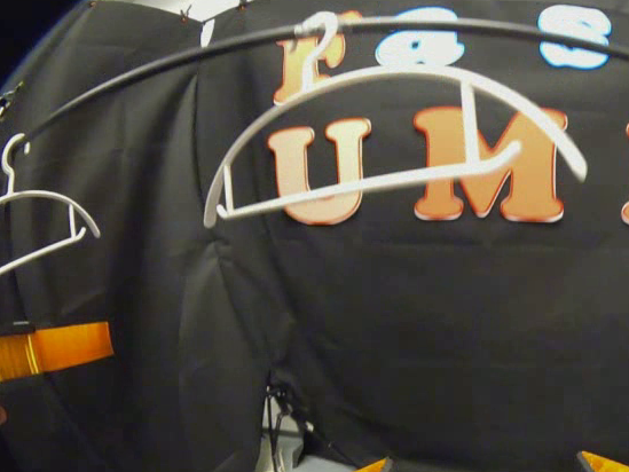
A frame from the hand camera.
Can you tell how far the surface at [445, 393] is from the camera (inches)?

~40.3 in

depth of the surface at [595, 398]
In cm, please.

~77.1 cm

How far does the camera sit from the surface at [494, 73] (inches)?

~31.0 in

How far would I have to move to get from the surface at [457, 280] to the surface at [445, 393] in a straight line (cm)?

~45.4 cm

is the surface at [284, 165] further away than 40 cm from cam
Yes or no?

yes

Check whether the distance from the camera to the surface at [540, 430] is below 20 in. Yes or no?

no

